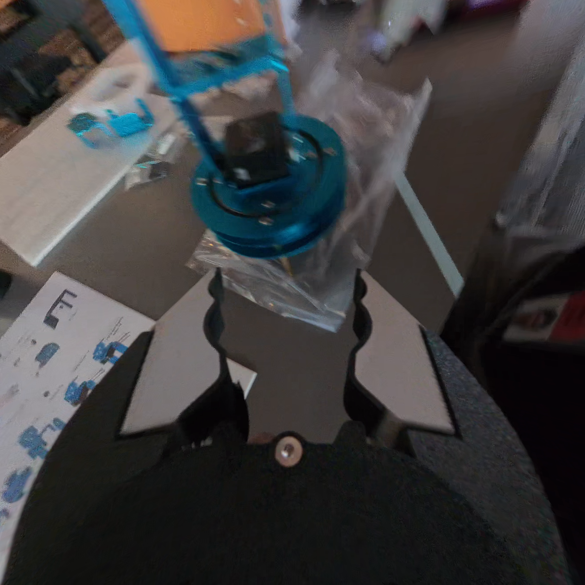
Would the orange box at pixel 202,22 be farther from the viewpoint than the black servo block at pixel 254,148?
yep
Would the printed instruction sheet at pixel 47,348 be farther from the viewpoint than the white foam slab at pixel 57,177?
nope
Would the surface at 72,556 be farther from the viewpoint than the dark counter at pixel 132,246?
nope
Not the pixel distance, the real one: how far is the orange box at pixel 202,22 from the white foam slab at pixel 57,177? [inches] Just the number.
13.2
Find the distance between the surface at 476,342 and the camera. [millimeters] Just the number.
316
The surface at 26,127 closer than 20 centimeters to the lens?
nope
